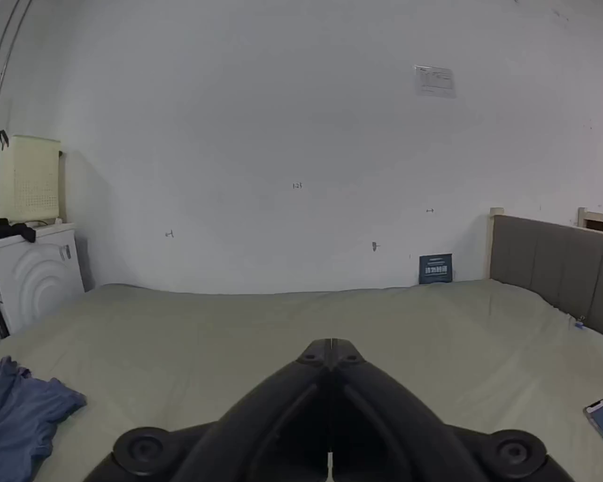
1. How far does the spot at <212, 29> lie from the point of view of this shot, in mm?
1023 mm
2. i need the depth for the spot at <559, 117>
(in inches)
37.2 in
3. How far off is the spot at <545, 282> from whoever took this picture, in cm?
66.2 cm
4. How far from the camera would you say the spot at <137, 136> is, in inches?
44.9 in
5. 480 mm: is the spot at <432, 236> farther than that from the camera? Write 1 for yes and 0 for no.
1
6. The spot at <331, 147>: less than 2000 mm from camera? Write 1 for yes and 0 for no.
1
